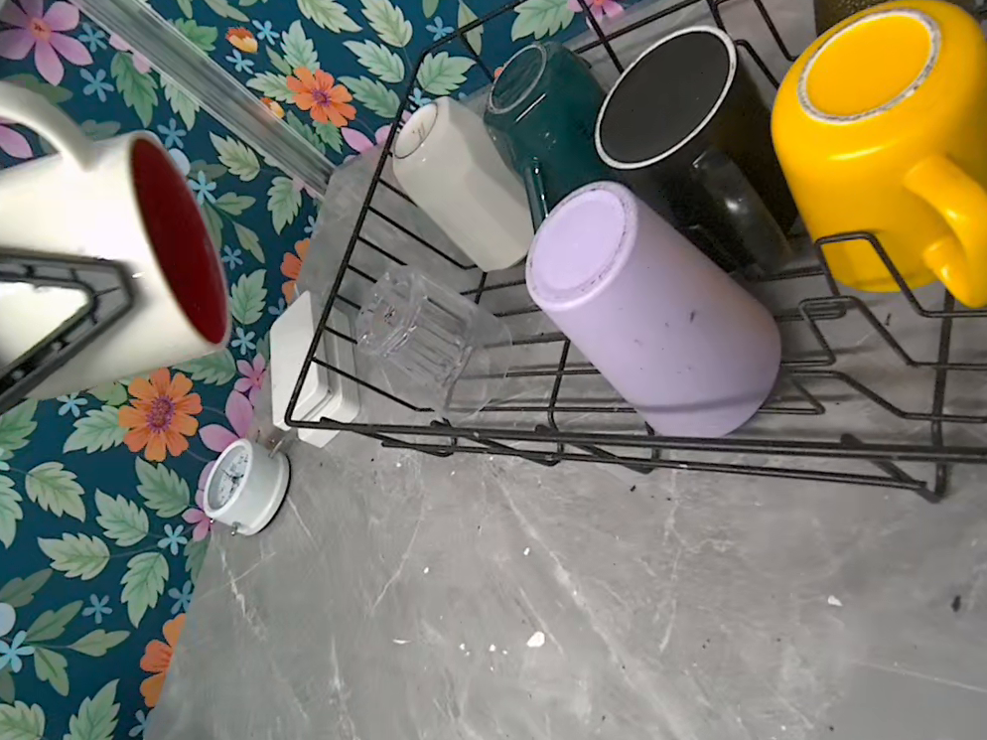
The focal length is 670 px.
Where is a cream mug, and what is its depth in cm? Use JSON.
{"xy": [99, 200], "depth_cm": 23.7}
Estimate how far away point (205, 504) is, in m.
0.68
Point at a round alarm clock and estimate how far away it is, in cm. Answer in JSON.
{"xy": [244, 485], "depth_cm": 65.8}
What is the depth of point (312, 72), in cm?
80.5
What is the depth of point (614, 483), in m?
0.43
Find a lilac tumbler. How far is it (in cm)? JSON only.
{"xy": [648, 307], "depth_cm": 29.4}
